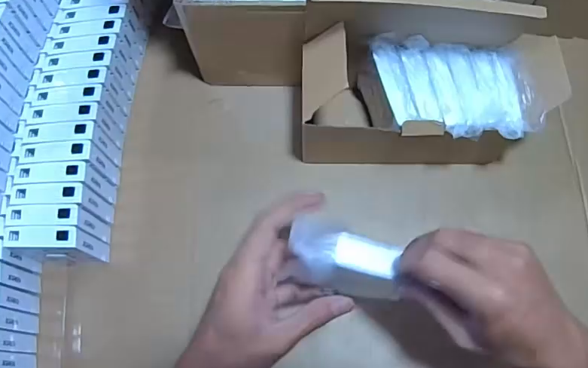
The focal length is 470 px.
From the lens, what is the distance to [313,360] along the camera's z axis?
1.441 ft

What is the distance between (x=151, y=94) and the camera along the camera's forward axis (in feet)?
1.745

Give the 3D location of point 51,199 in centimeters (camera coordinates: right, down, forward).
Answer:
(-23.2, 1.7, 40.2)

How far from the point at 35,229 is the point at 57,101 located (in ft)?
0.447

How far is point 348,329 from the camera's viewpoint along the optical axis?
447 mm

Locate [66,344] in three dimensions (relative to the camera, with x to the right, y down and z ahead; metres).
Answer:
(-0.246, 0.175, 0.438)

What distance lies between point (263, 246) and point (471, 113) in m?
0.233

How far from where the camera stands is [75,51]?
0.455 metres

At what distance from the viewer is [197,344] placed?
12.62 inches

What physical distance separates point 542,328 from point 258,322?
0.629 ft

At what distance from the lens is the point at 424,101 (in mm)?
417

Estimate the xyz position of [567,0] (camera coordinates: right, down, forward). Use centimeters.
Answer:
(34.2, -22.6, 47.5)

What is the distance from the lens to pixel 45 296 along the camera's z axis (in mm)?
457

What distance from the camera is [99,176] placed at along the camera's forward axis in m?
0.445

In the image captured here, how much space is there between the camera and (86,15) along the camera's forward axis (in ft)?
1.549
